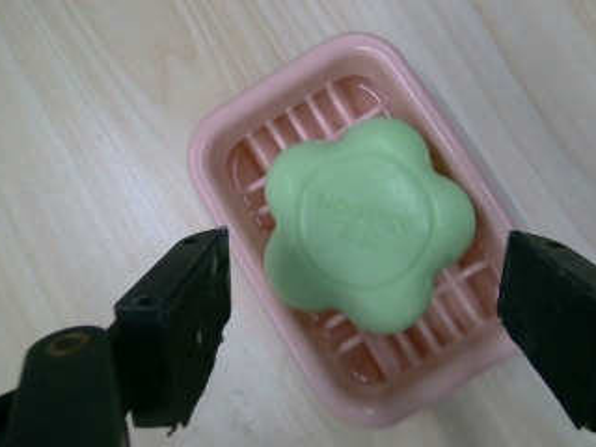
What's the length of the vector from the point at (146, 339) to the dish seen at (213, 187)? 0.082 m.
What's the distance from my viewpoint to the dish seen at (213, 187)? 0.142 m.
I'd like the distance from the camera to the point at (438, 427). 0.158 m.
